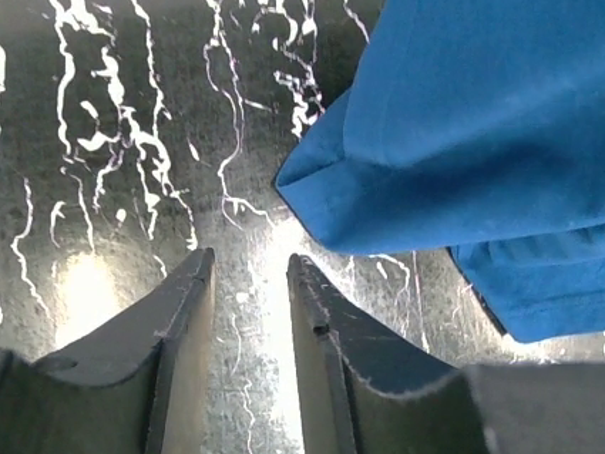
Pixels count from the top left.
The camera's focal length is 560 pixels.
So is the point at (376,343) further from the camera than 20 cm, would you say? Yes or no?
No
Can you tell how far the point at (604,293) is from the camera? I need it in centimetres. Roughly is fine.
Depth: 37 cm.
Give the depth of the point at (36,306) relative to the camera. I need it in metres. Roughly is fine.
0.33 m or so.
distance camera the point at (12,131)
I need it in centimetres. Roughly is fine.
32 cm or so.
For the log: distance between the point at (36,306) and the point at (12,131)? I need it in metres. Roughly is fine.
Straight line: 0.11 m.
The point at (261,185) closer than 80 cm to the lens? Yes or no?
Yes
